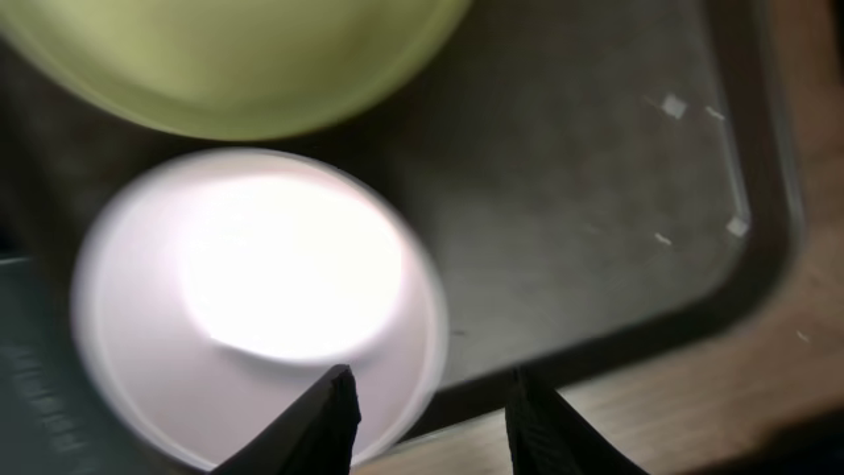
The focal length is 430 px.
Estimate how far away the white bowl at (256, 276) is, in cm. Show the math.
Physical size ≈ 16.4 cm
Opposite edges: (72, 314), (441, 301)
Apparent size = √((441 − 72)² + (314 − 301)²) = 369 px
Distance = focal length × physical size / apparent size = 430 × 16.4 / 369 = 19.1 cm
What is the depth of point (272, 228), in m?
0.182
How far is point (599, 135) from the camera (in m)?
0.178
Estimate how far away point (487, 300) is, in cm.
19.3
